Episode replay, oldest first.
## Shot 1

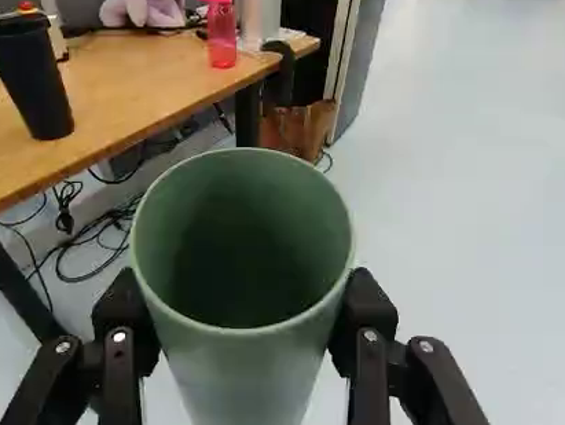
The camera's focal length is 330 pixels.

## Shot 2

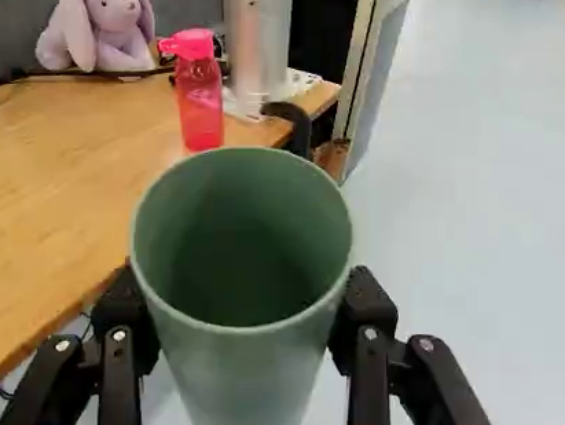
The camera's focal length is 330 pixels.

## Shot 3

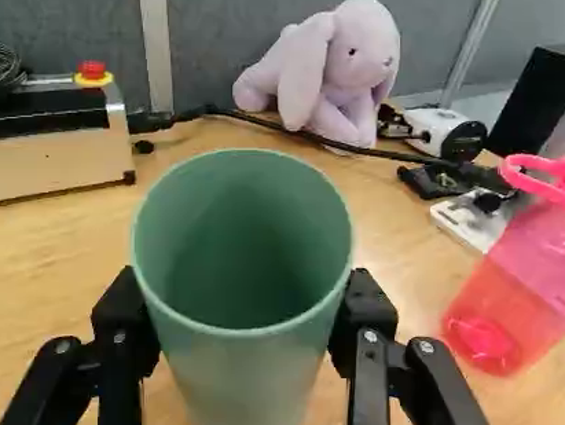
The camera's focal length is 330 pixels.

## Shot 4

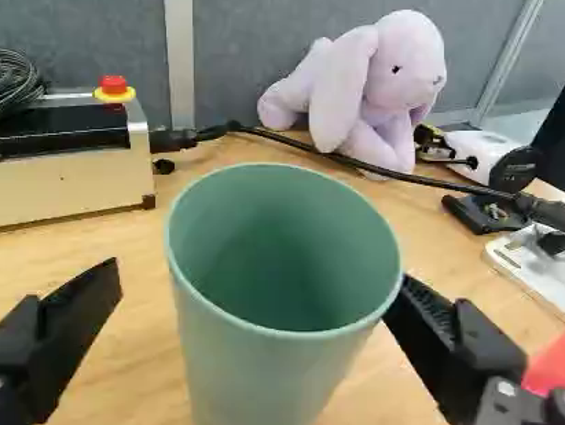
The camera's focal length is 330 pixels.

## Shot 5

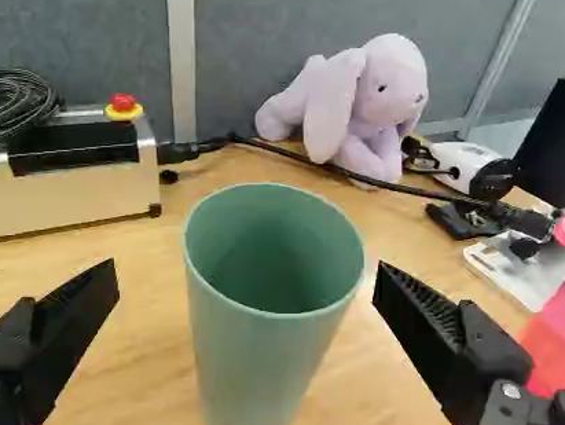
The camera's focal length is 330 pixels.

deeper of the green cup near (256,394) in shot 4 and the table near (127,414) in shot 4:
table
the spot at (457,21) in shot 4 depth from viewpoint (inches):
28.6
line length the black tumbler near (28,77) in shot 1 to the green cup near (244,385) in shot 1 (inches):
21.4
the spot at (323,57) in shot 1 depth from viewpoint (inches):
59.1
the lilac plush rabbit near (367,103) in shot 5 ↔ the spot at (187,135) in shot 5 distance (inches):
12.2
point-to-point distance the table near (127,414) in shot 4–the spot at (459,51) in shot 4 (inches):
36.3
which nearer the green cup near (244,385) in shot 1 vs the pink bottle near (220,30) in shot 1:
green cup
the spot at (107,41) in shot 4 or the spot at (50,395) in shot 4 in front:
spot at (50,395) in shot 4
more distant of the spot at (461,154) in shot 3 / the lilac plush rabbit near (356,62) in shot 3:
spot at (461,154) in shot 3
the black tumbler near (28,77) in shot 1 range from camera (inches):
17.1
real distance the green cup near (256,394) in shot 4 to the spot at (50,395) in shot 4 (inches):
3.0
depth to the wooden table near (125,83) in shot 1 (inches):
26.7
